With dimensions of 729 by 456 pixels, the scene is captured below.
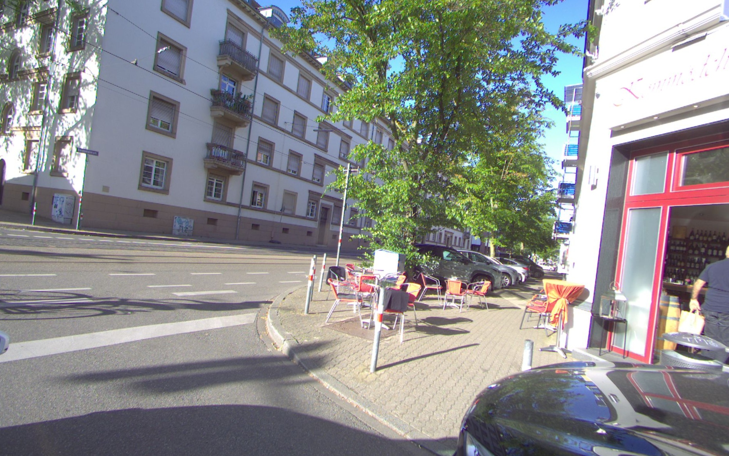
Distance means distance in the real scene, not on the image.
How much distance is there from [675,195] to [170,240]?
21477mm

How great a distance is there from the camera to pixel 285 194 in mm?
31611

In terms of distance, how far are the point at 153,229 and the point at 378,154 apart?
665 inches

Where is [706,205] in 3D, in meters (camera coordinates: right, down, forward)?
(4.34, -0.28, 4.81)

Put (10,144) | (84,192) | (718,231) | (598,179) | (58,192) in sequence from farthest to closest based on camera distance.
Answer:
1. (10,144)
2. (58,192)
3. (84,192)
4. (718,231)
5. (598,179)

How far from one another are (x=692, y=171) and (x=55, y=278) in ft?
38.2

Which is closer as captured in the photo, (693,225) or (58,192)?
(693,225)

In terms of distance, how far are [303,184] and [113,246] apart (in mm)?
20494

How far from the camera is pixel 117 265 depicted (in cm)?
972

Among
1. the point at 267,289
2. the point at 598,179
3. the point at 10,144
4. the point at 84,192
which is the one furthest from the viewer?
the point at 10,144

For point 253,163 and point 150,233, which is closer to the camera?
point 150,233

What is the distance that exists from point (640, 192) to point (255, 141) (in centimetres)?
2599

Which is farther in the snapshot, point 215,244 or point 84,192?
point 215,244

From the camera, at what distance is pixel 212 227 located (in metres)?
25.5

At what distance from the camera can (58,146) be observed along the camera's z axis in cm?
2025

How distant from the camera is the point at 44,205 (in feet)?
67.0

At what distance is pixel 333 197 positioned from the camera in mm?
37881

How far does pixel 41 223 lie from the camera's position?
17.8 m

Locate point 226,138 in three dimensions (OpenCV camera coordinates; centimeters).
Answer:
(-933, -579, 2606)

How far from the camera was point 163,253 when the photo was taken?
13.7 meters

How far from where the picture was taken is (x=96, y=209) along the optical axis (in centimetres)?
1925

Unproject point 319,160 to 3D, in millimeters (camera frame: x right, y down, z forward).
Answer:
(-4147, -5898, 35092)

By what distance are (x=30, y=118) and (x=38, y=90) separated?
5.34 feet
